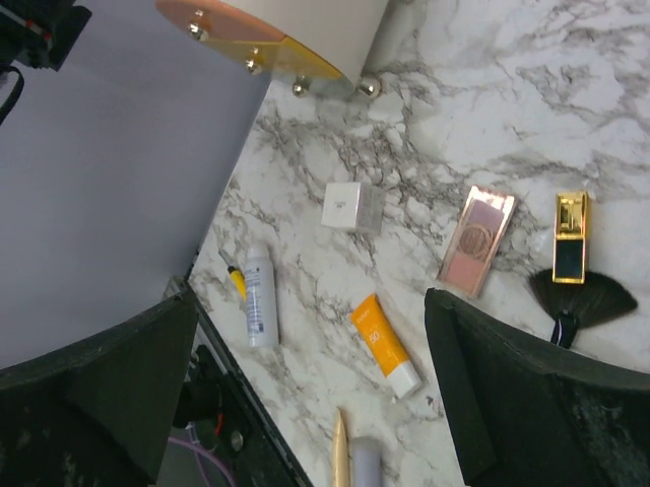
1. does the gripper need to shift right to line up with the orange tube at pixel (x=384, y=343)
Yes
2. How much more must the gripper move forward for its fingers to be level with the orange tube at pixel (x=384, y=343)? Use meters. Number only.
0.121
